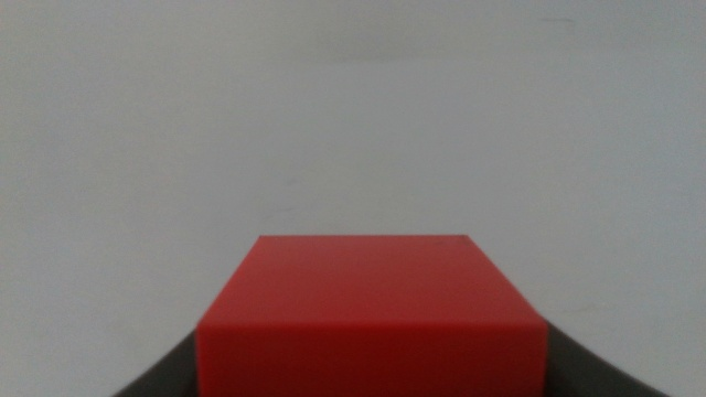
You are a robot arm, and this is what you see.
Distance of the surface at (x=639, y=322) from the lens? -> Around 25.2 cm.
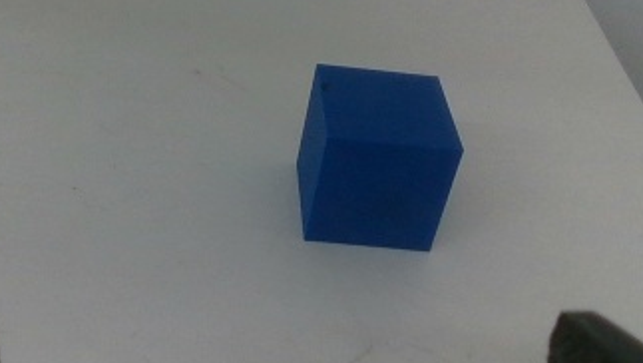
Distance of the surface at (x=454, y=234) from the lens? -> Around 38.5 cm.
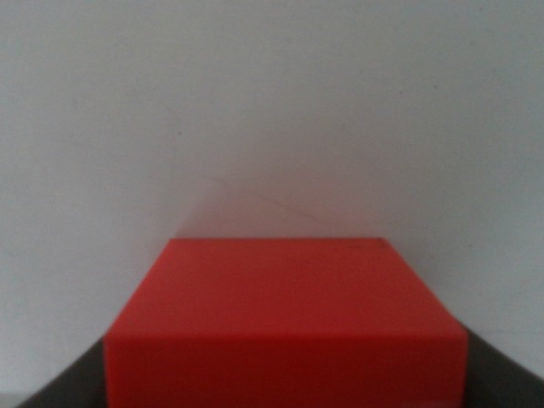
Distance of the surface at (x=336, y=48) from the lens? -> Around 11.3 cm.
